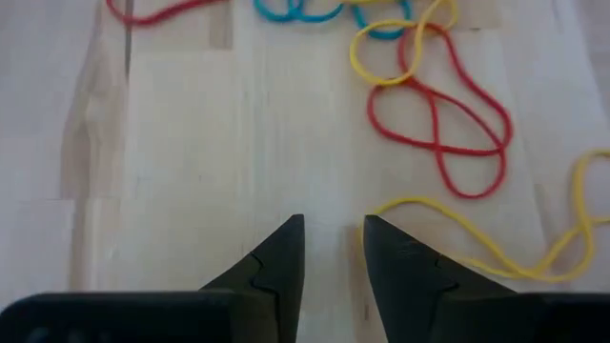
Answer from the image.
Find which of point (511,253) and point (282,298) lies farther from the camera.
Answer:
point (511,253)
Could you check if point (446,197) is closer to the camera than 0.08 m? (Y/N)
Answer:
N
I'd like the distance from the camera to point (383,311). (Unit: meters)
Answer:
0.087
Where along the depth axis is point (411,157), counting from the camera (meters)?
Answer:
0.134
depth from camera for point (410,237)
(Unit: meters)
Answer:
0.085
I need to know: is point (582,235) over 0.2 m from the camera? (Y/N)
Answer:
N
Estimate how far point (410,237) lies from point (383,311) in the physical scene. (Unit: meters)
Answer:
0.022
